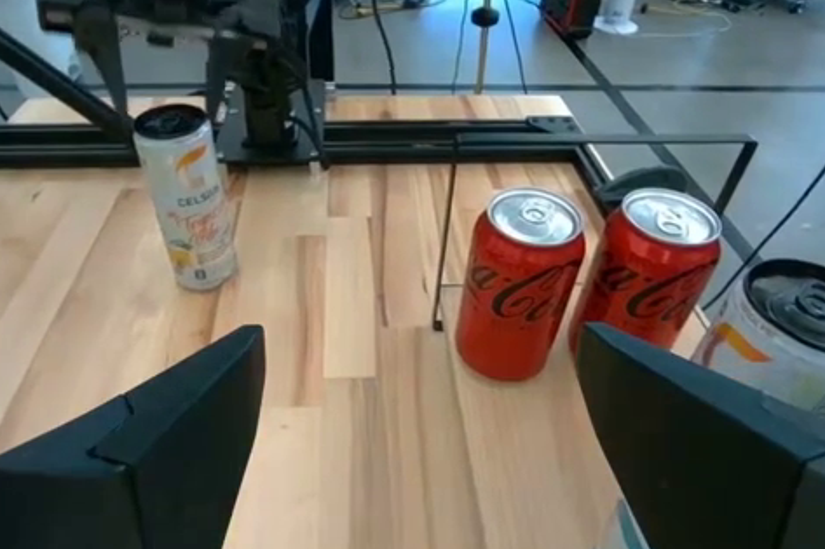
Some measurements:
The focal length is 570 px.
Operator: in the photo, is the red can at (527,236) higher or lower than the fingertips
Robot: The red can at (527,236) is higher in the photo.
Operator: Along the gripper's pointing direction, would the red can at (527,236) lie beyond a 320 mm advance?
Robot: No.
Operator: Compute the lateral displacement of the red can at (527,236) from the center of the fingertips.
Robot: 73 mm right to line up with the red can at (527,236).
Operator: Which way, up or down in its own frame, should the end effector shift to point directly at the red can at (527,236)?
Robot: To aim directly at the red can at (527,236), the end effector must shift, in its own frame, down.
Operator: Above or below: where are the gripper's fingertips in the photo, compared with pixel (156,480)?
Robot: The gripper's fingertips appear above pixel (156,480) in the photo.
